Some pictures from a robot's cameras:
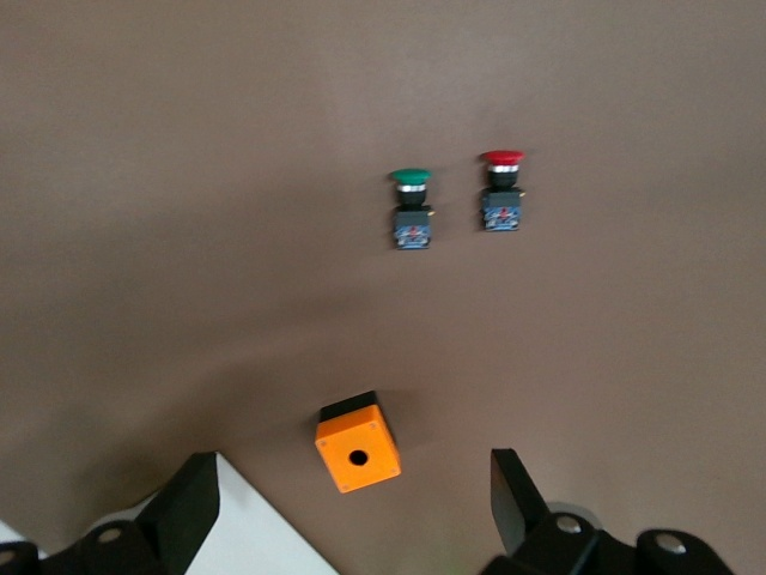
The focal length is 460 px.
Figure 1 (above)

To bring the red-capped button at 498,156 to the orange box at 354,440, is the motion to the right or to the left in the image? left
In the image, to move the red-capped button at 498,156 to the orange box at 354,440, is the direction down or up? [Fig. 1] down
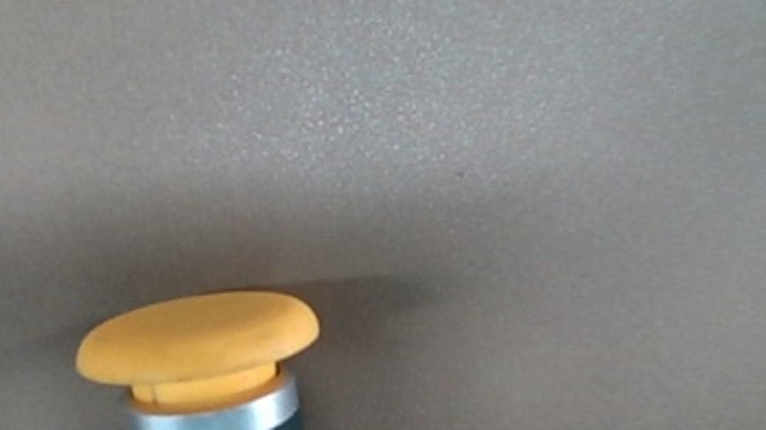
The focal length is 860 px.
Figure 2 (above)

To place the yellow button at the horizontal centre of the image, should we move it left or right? right
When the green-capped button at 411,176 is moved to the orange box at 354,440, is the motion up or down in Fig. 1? down
